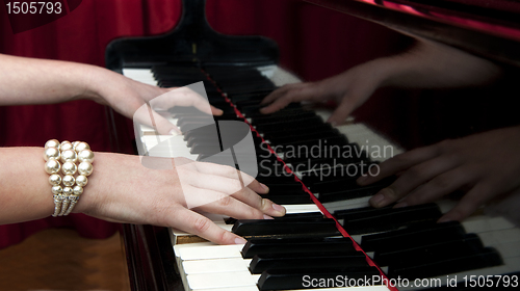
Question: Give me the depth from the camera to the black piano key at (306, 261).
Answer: 52.0cm

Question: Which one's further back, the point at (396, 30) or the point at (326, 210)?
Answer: the point at (326, 210)

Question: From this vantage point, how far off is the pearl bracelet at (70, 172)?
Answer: 54.2cm

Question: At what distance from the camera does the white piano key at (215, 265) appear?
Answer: 51.4cm

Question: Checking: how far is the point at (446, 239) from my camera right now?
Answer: 48.1cm

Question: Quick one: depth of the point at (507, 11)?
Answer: 45.3cm

